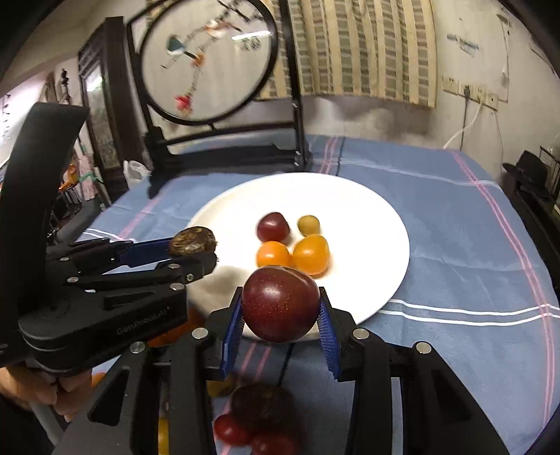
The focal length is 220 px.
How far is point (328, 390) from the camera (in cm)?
13.4
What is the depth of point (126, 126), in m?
1.070
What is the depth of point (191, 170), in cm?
47.9
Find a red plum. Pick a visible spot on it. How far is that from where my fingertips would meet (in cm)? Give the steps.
Where the fingertips would meet: pixel (283, 297), depth ~ 12.9 cm
Red plum: pixel (280, 303), depth ~ 9.1 cm
Ahead = object depth - fingertip depth = 9.1 - 12.9 = -3.8 cm
Right of the fingertips ~ -0.1 cm
Down from the fingertips ~ -0.8 cm
Total distance = sqrt(ahead**2 + right**2 + down**2) = sqrt((-3.8)**2 + (-0.1)**2 + (-0.8)**2) = 3.9 cm
